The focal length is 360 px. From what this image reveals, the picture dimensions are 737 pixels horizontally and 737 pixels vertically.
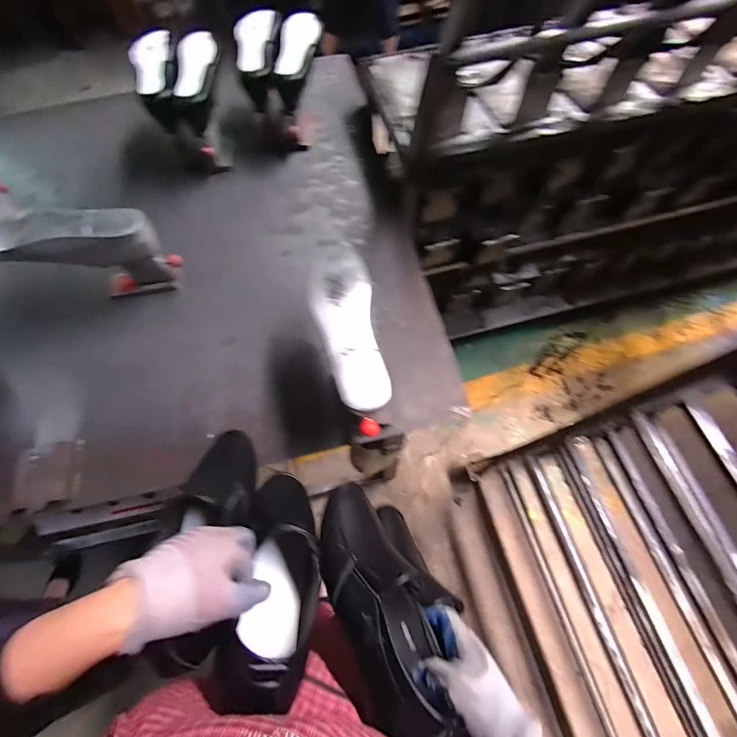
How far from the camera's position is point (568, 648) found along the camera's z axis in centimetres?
104.4

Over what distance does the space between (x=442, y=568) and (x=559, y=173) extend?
121.7cm

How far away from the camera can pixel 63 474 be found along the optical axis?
2.067 ft

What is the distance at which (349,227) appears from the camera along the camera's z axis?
0.842 m

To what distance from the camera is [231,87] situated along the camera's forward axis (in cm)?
89.7

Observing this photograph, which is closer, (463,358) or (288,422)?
(288,422)

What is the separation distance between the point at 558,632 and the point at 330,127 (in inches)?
62.71

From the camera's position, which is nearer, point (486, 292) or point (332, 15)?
point (486, 292)

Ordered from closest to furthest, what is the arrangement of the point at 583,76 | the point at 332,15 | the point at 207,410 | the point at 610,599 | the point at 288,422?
the point at 288,422 < the point at 207,410 < the point at 583,76 < the point at 610,599 < the point at 332,15

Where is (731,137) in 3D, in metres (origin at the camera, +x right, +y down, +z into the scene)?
(1.012, -0.643, 1.016)

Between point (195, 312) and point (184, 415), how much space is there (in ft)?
0.699

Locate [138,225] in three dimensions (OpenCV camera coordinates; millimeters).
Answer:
(-413, -256, 650)

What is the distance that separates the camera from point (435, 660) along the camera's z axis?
379mm

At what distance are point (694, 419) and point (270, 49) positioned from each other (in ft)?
3.748

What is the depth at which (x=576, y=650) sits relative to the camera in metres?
1.020

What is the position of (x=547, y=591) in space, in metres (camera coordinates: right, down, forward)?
(0.537, 0.669, 1.090)

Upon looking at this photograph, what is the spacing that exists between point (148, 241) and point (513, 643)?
145.4cm

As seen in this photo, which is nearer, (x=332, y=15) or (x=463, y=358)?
(x=463, y=358)

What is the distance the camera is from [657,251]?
4.436 feet

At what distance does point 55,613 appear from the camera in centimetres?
27.0

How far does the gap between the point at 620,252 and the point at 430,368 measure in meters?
1.072

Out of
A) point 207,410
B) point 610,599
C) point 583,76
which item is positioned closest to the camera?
point 207,410

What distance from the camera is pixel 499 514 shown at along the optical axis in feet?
4.090
